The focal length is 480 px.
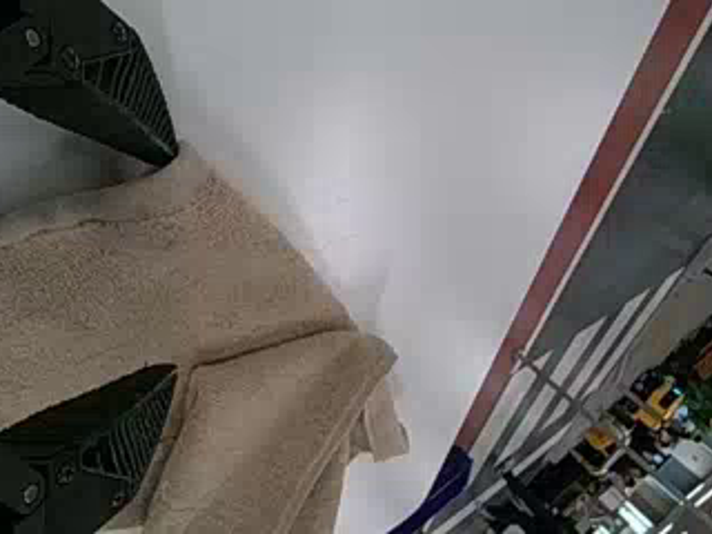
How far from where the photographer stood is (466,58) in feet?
0.95

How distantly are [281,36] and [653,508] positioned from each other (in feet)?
38.25

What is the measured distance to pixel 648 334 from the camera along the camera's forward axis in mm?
6785

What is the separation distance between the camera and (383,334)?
421mm

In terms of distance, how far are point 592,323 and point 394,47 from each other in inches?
187.22

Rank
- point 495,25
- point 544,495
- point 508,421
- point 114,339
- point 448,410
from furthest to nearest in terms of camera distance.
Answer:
point 544,495, point 508,421, point 448,410, point 495,25, point 114,339

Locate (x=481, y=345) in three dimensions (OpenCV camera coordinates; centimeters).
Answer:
(14.5, 9.1, 55.6)

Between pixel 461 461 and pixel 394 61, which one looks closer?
pixel 394 61

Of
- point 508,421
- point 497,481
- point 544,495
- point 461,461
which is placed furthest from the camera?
point 544,495

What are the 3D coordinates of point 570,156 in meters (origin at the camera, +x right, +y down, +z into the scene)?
(0.189, -0.097, 0.421)

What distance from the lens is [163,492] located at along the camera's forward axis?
29.6cm

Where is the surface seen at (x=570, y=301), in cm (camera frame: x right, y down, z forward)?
(161.8, 26.0, 361.2)

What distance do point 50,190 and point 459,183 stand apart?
0.26m

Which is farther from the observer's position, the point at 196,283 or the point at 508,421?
the point at 508,421

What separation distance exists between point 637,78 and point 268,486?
8.304 feet

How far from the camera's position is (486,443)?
184.36 inches

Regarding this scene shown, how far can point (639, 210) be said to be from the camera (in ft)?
10.98

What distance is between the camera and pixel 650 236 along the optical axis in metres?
3.95

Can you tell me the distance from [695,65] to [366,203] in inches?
118.34

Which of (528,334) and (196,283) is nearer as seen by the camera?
(196,283)

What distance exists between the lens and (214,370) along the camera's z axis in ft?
0.94

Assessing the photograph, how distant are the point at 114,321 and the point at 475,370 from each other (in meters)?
0.45

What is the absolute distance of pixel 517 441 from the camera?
18.193ft
